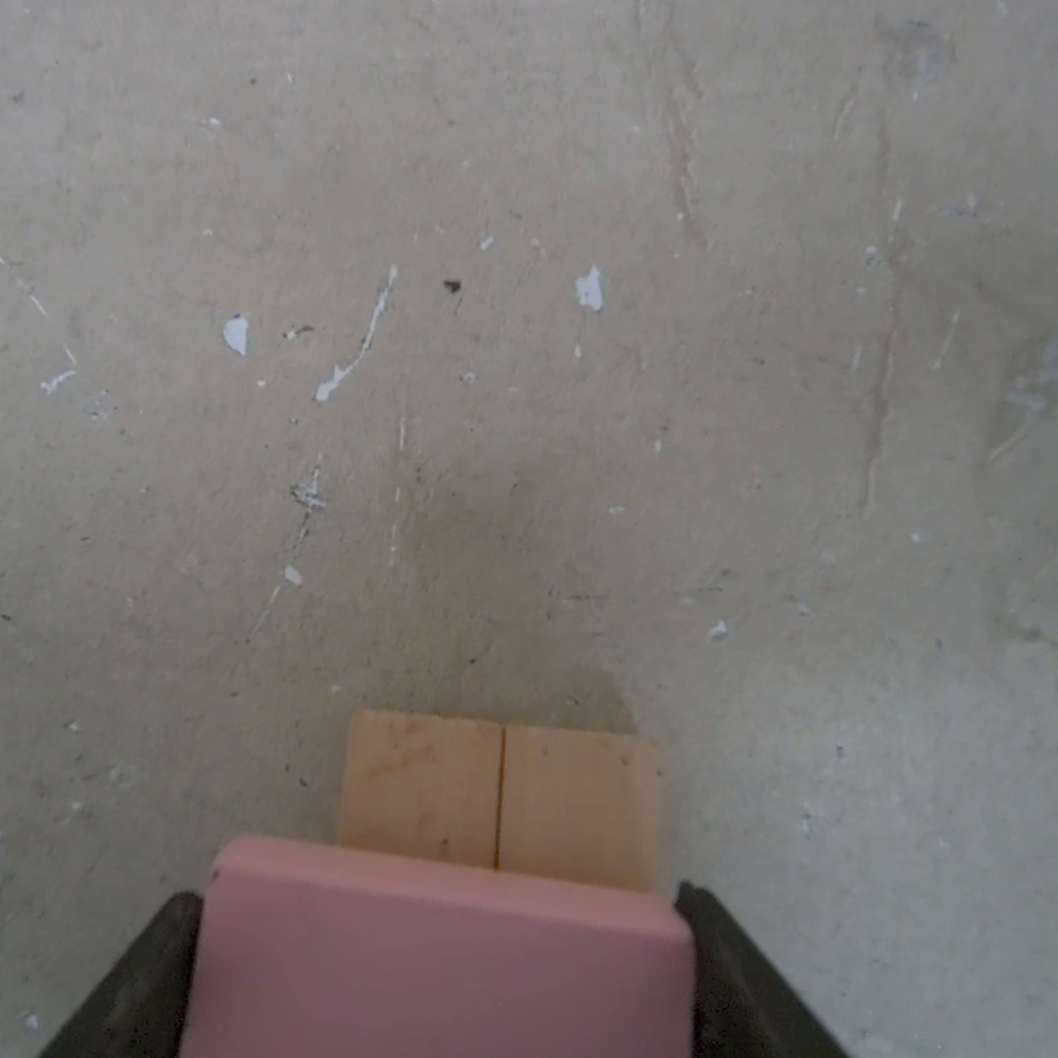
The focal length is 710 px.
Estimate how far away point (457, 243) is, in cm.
14.5
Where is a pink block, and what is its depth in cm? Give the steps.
Location: (437, 1017)
Edges: (192, 988), (689, 1056)
Span in pixels = √((689 - 192)² + (1056 - 988)²) = 502 px
Physical span ≈ 5.9 cm
Distance = focal length · physical span / span in pixels = 710 · 5.9 / 502 = 8.3 cm
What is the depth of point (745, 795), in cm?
12.2
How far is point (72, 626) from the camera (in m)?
0.132
